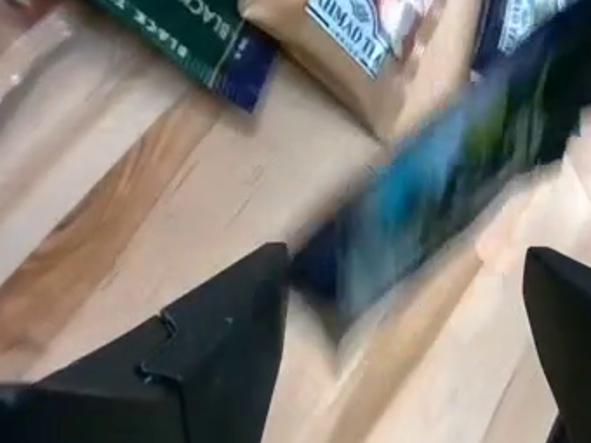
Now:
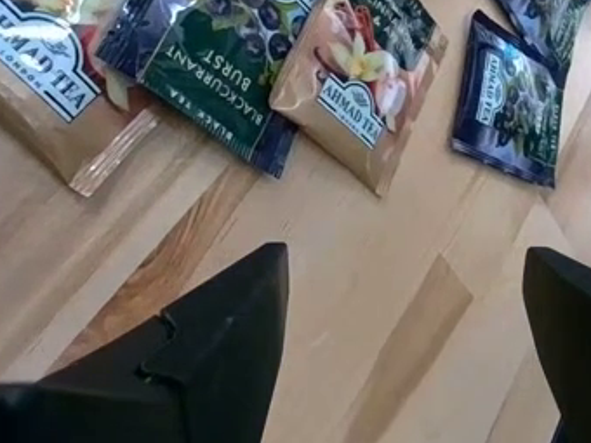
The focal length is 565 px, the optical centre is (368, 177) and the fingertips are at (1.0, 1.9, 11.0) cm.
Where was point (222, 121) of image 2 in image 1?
[171, 30]
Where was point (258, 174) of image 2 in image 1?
[223, 107]
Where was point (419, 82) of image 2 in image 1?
out of view
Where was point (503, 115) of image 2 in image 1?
[528, 45]
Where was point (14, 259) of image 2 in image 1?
out of view
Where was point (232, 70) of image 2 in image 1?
out of view
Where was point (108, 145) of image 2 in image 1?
[0, 56]
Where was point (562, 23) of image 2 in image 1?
out of view
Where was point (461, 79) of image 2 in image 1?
out of view
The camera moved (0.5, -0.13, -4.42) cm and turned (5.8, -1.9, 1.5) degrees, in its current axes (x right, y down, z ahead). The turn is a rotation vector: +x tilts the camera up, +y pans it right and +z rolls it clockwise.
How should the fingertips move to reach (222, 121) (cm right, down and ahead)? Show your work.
Match in image 1: (171, 30)
Lens distortion: small
Corrected for the turn = (171, 30) rotated by (-5.8, 1.9, -1.5) degrees = (193, 96)
Shift in x = 193 - 222 = -29 px
Pixels from centre = 193 - 368 = -175 px
Depth = (focal length × move right - pixels from centre × move ahead) / shift = (565 × 0.5 - (-175) × (-4.42)) / (-29) = (282.5 - 773.5) / (-29) = -491 / (-29) = 16.9 cm
Right of the camera = (x - centre x) × depth / focal length = (222 - 368) × 16.9 / 565 = -4.4 cm
Down from the camera = (y - centre y) × depth / focal length = (121 - 177) × 16.9 / 565 = -1.7 cm
Offset = (right, down, depth) - fingertips = (-4.4, -1.7, 16.9) - (1.0, 1.9, 11.0) = (-5.4, -3.6, 5.9) cm
Is that point where the fingertips would close? no
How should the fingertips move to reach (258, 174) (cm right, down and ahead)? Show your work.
Match in image 1: (223, 107)
Lens distortion: small
Corrected for the turn = (223, 107) rotated by (-5.8, 1.9, -1.5) degrees = (243, 168)
Shift in x = 243 - 258 = -15 px
Pixels from centre = 243 - 368 = -125 px
Depth = (focal length × move right - pixels from centre × move ahead) / shift = (565 × 0.5 - (-125) × (-4.42)) / (-15) = (282.5 - 552.5) / (-15) = -270 / (-15) = 18.0 cm
Right of the camera = (x - centre x) × depth / focal length = (258 - 368) × 18.0 / 565 = -3.5 cm
Down from the camera = (y - centre y) × depth / focal length = (174 - 177) × 18.0 / 565 = -0.1 cm
Offset = (right, down, depth) - fingertips = (-3.5, -0.1, 18.0) - (1.0, 1.9, 11.0) = (-4.5, -2.0, 7.0) cm
Is that point where the fingertips would close? no
